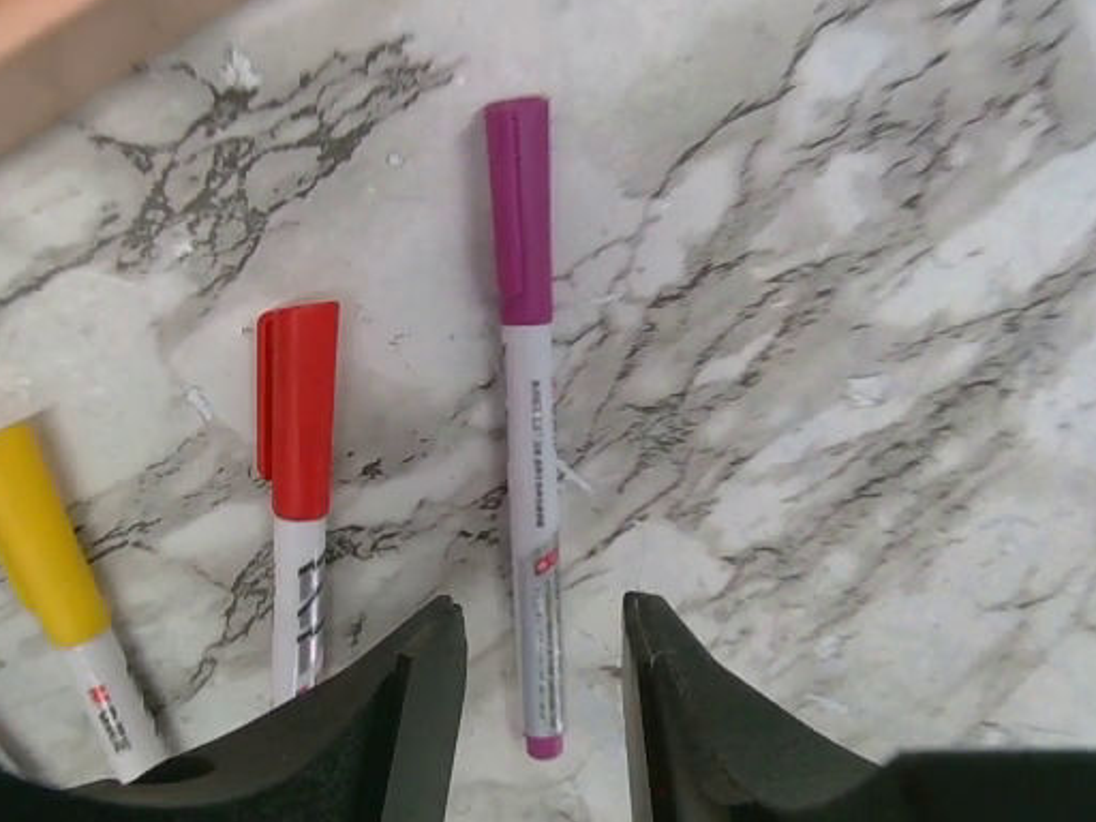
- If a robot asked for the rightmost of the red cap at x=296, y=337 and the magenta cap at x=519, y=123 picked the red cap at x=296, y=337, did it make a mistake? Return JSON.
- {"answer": "yes"}
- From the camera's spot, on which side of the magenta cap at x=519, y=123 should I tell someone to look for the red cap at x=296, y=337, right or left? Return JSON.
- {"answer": "left"}
